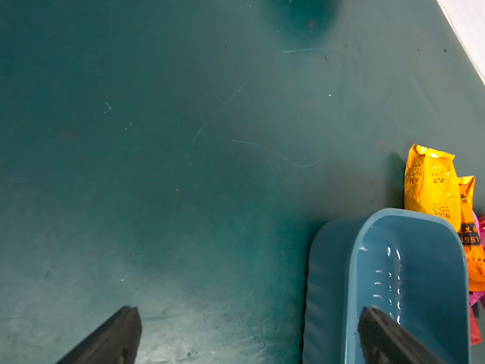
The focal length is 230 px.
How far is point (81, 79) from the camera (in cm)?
16.3
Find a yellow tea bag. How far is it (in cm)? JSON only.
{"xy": [432, 193], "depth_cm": 26.8}
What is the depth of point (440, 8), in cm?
38.2
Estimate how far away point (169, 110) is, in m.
0.186
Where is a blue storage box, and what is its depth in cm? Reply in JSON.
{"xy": [388, 261], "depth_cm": 26.7}
